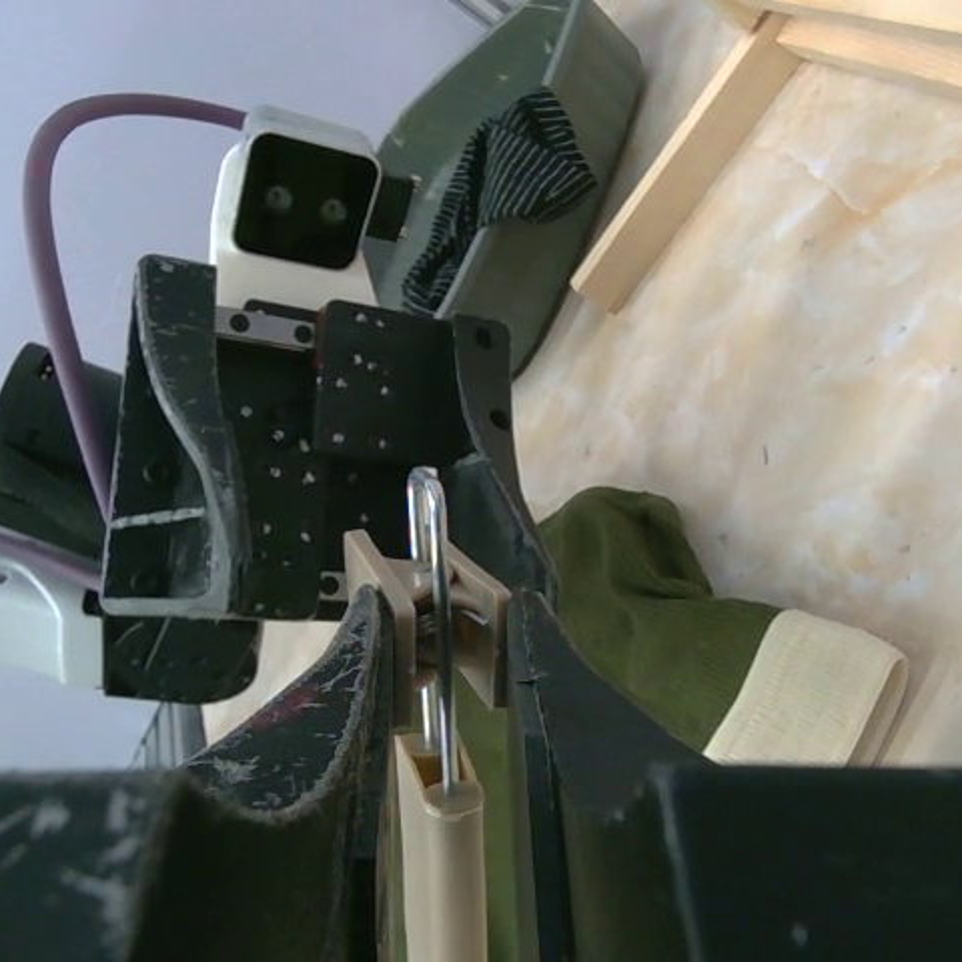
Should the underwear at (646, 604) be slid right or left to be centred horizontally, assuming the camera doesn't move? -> Left
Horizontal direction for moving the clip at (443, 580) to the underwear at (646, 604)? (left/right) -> Right
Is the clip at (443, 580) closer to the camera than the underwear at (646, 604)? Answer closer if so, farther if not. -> Closer
